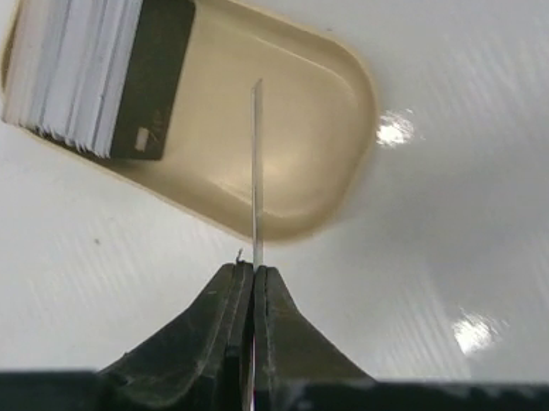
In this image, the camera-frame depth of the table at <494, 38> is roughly 272 mm.
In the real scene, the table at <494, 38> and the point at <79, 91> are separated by 200 mm, point to point.
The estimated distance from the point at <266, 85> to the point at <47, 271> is 170 mm.
